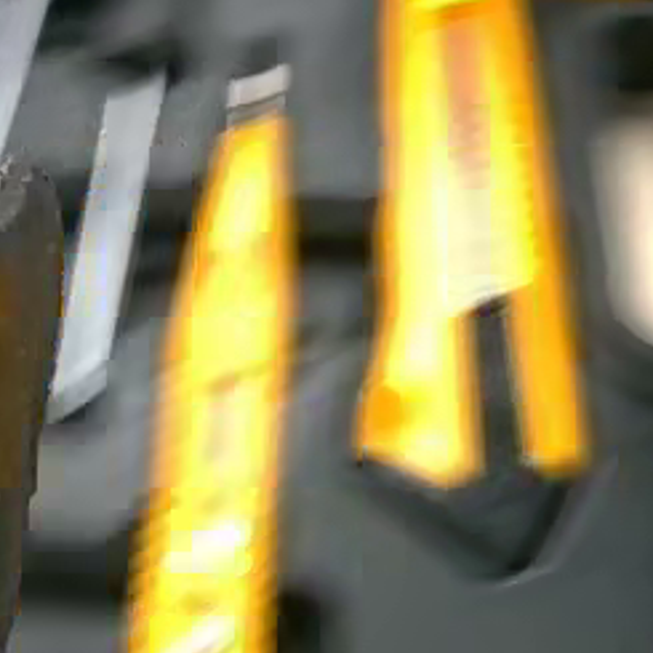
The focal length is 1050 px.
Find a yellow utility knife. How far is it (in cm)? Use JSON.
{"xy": [206, 566], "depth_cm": 17.2}
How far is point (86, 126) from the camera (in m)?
0.227
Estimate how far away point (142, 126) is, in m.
0.229
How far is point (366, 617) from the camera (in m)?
0.171
